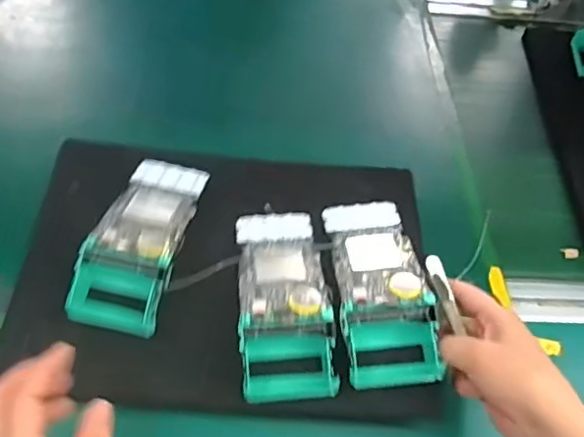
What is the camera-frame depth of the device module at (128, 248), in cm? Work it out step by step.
Edge pixels: (163, 161), (103, 328)
Physical size parallel to the image plane ≈ 14.9 cm
Apparent size = √((163 − 103)² + (328 − 161)²) = 177 px
Focal length ≈ 580 px
Depth = focal length × physical size ÷ apparent size = 580 × 14.9 ÷ 177 = 48.8 cm
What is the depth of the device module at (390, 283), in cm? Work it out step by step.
Edge pixels: (370, 202), (401, 386)
Physical size parallel to the image plane ≈ 15.3 cm
Apparent size = √((401 − 370)² + (386 − 202)²) = 187 px
Depth = focal length × physical size ÷ apparent size = 580 × 15.3 ÷ 187 = 47.5 cm
